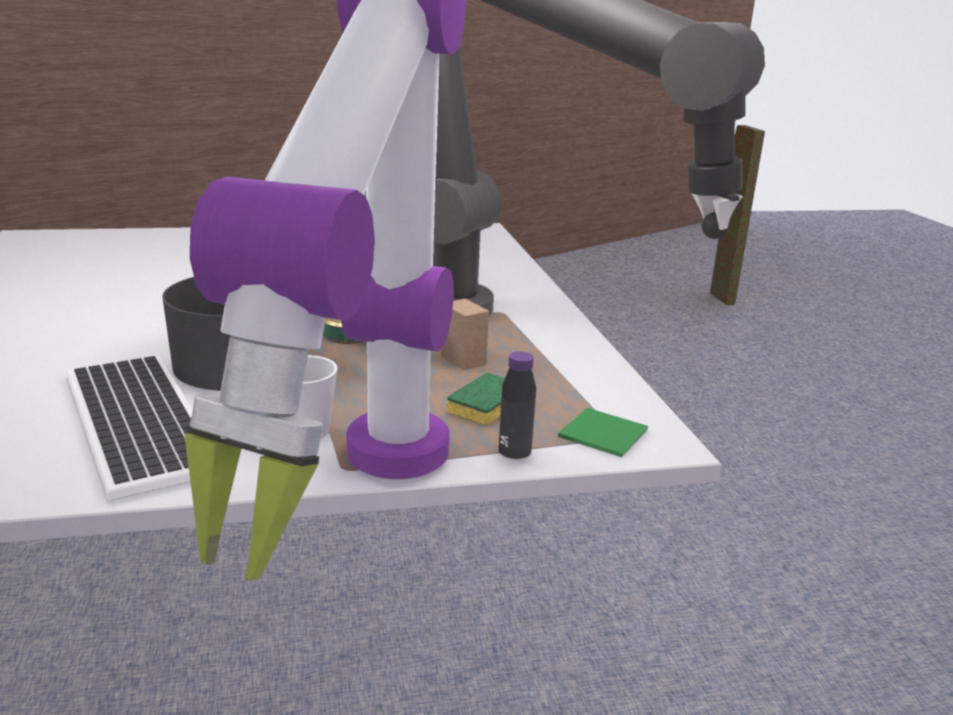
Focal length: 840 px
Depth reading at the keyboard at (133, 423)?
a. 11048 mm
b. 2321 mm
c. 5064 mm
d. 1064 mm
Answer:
d
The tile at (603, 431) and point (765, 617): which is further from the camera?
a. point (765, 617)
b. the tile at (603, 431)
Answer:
a
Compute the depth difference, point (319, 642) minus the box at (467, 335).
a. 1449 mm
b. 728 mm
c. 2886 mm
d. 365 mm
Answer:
b
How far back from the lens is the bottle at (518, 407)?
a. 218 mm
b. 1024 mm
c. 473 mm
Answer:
b
